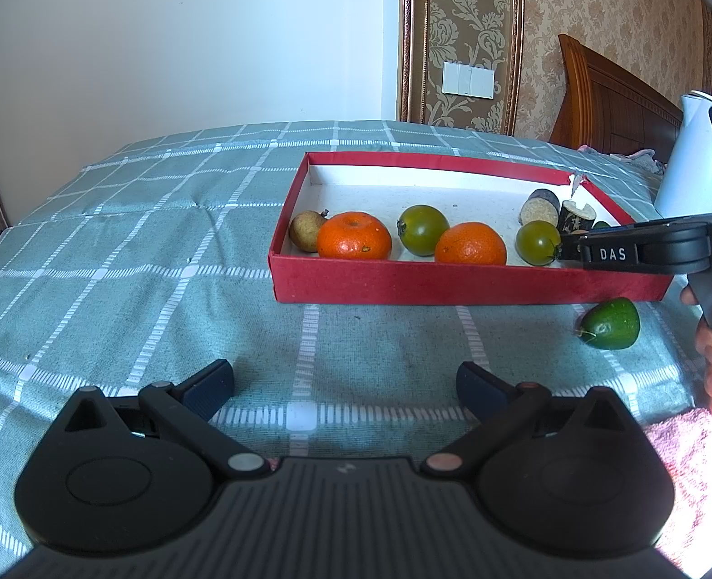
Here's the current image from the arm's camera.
What's the camera depth reading for the green fruit located at 611,323? (in millimetres) A rough figure will do. Digits only. Answer: 153
Tell which is farther away: the green checked cloth located at 141,250 or the point at 377,26. Answer: point at 377,26
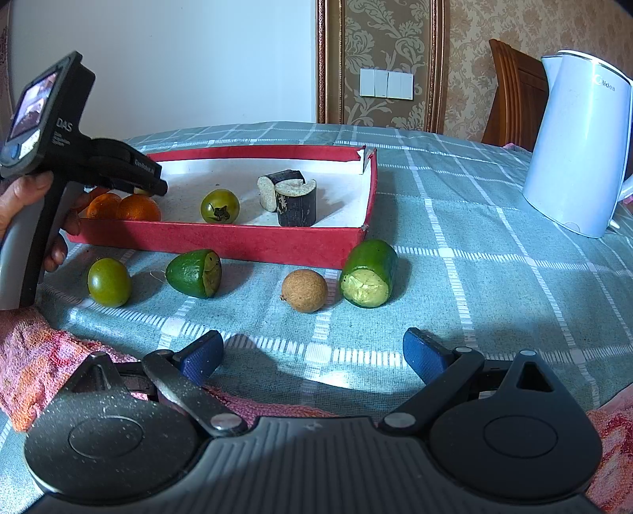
What's the camera depth reading for the brown fruit located at 304,291? (in millimetres) A rough figure will do. Digits only. Answer: 165
Tell which is farther away: the red box located at 222,239 or the green tomato located at 219,206. Answer: green tomato
